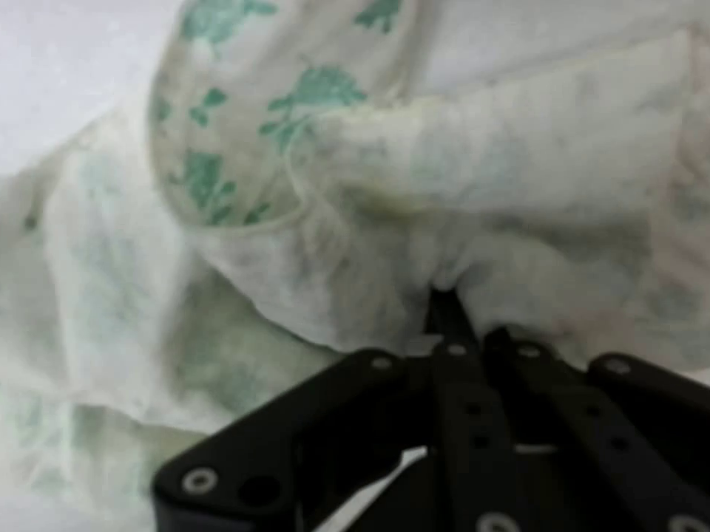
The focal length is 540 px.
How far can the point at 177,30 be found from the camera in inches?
4.69

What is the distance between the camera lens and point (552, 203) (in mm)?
135

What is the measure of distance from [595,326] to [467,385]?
6.2 centimetres

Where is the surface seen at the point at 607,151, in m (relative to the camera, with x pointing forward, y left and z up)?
(0.130, -0.061, 0.028)

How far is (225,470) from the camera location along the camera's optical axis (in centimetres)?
8.8

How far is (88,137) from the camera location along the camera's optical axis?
13.2cm

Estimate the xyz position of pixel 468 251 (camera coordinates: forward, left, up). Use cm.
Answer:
(14.3, -3.0, 0.4)

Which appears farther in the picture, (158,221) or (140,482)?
(140,482)

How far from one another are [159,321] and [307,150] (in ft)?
0.201

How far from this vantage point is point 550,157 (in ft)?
0.425

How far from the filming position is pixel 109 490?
176 millimetres

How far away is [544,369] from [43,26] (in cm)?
13.1

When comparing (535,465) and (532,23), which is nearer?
(535,465)

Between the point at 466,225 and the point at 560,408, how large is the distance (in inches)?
2.26

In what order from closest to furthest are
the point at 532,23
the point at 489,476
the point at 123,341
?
the point at 489,476 < the point at 532,23 < the point at 123,341

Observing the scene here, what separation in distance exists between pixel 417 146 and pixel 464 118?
0.013 m

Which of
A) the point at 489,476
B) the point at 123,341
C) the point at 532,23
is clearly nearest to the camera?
the point at 489,476

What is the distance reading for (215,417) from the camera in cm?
15.7

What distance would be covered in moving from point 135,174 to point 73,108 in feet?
0.064

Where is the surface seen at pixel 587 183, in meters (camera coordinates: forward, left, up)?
(0.132, -0.057, 0.020)

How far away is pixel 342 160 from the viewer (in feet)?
0.434

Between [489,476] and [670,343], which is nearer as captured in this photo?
[489,476]

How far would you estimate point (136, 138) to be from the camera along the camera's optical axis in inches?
5.13
